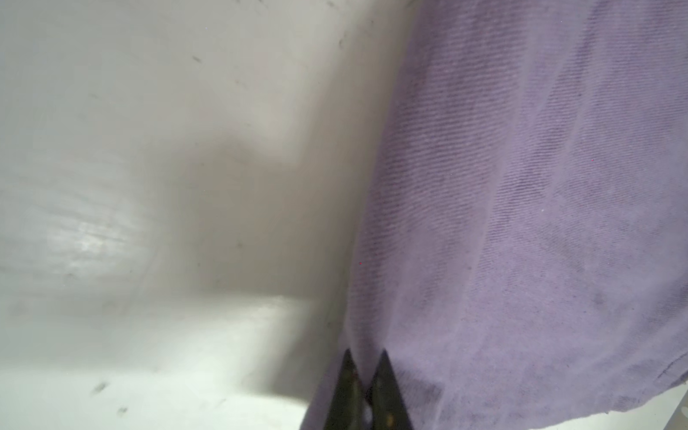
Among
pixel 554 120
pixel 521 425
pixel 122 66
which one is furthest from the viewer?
pixel 521 425

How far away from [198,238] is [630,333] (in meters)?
0.277

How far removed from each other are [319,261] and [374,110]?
53 mm

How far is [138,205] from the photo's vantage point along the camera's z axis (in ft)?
0.265

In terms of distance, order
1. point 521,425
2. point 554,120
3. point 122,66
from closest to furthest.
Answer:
point 122,66, point 554,120, point 521,425

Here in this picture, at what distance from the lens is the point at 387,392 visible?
76 millimetres

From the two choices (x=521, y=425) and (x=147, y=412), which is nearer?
(x=147, y=412)

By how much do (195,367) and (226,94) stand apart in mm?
84

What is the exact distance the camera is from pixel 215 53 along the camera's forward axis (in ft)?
0.244

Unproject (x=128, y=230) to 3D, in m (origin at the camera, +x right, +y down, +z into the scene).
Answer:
(-0.057, 0.004, 0.082)

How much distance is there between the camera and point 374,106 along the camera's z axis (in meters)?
0.094

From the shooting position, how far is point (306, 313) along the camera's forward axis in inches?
4.49

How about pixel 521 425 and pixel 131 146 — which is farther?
pixel 521 425

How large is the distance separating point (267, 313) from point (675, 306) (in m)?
0.296

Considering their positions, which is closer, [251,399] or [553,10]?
[553,10]

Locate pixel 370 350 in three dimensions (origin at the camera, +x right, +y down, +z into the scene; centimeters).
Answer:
(0.8, 3.8, 9.0)

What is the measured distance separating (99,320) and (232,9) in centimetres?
8.7

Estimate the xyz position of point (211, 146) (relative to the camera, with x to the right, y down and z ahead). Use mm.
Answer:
(-36, -18, 82)

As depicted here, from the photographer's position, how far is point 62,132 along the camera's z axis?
7.0 centimetres

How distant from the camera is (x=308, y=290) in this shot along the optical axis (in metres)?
0.111

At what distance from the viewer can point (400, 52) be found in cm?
9.0

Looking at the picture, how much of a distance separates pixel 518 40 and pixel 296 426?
159mm

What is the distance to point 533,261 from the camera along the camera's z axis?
12.5 cm
